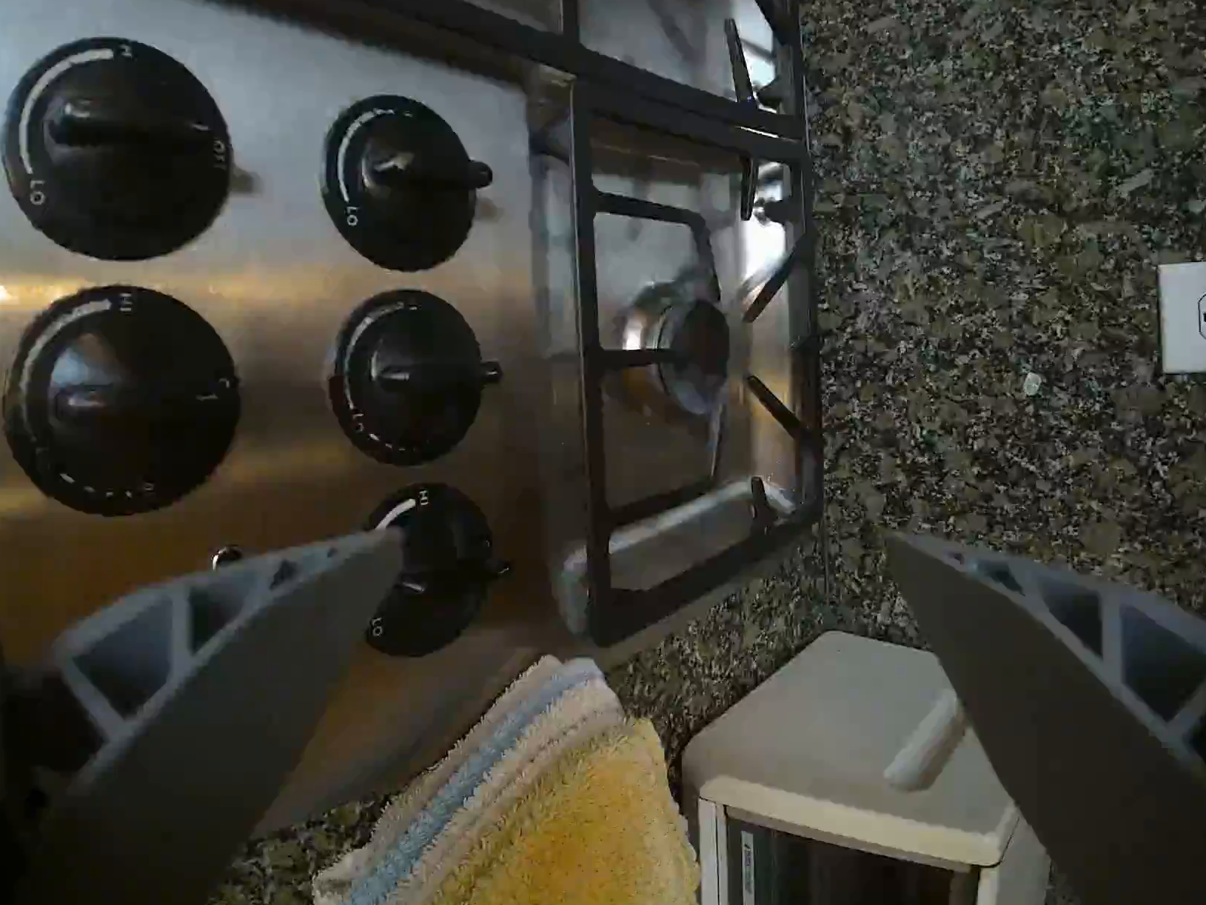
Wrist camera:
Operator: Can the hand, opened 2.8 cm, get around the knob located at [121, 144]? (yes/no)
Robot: No.
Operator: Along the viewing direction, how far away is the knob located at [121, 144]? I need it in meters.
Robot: 0.20 m, roughly.
